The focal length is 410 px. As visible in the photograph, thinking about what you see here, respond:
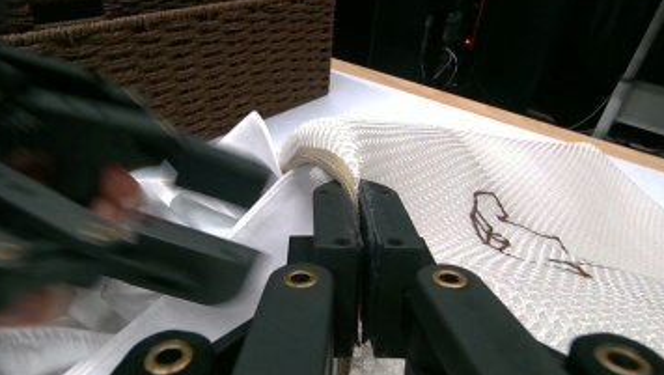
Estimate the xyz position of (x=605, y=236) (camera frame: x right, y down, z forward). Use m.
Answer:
(0.171, 0.031, 0.259)

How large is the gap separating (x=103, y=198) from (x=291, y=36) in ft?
0.99

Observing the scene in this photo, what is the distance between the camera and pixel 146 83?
0.32 m

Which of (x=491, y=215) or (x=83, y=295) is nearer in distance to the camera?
(x=83, y=295)

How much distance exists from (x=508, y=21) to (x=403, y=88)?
1340 mm

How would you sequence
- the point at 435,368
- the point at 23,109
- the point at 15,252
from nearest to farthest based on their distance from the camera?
the point at 435,368 < the point at 15,252 < the point at 23,109

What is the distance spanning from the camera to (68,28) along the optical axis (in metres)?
0.27

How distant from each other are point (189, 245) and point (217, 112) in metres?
0.29

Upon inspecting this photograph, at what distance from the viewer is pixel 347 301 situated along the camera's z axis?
79 mm

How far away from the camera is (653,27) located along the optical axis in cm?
126.9

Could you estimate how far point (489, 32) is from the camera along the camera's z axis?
67.38 inches

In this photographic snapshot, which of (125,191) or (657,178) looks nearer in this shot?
(125,191)

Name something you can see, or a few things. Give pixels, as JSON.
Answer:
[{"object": "tan zipper band", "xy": [332, 166]}]

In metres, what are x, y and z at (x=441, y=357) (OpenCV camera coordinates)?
(0.016, 0.025, 0.060)

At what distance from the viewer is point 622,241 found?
258 mm

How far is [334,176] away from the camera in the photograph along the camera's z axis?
0.441 feet

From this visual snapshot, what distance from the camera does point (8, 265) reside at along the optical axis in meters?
0.09

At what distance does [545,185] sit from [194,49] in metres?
0.29
